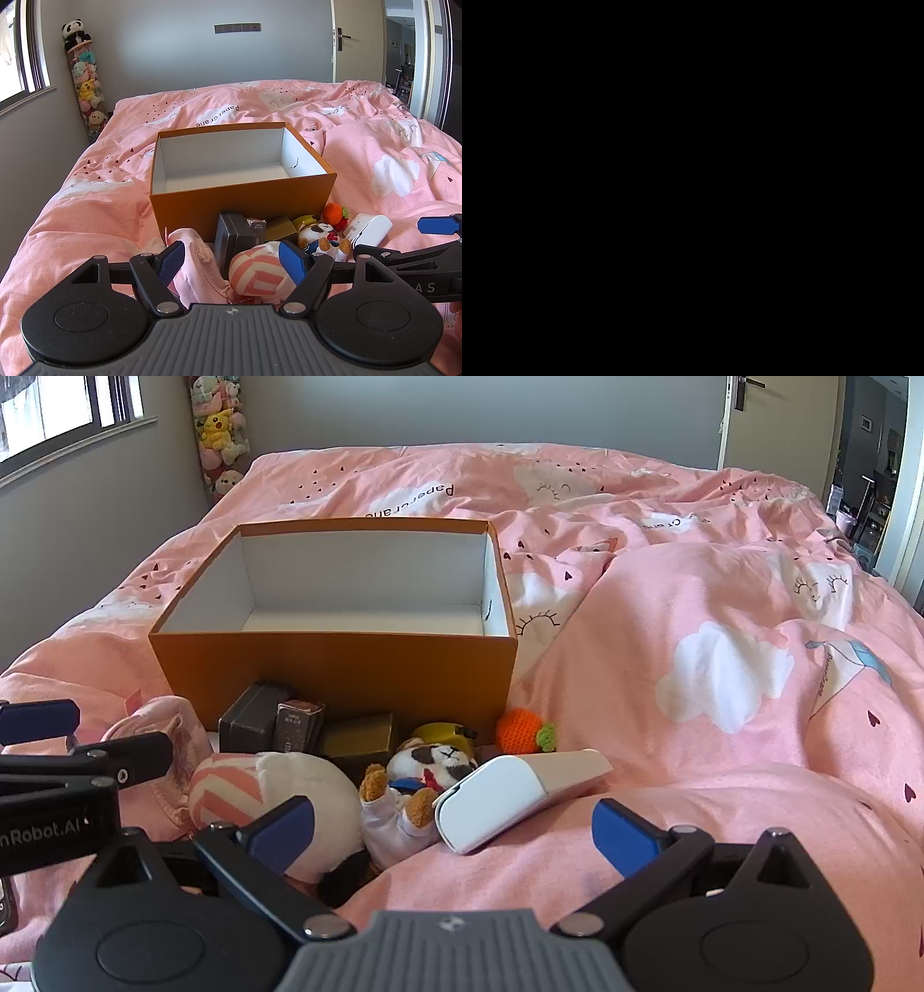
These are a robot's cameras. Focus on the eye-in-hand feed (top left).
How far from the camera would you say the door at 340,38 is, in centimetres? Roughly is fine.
Looks like 150 centimetres.

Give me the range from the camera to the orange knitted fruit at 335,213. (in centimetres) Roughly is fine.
I'd estimate 35 centimetres.

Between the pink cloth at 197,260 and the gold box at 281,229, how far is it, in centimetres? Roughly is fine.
Best guess: 17 centimetres.

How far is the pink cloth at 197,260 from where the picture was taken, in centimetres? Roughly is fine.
I'd say 19 centimetres.

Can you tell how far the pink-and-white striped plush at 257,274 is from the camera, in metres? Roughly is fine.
Roughly 0.20 metres.

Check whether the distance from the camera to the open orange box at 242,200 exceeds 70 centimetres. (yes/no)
No

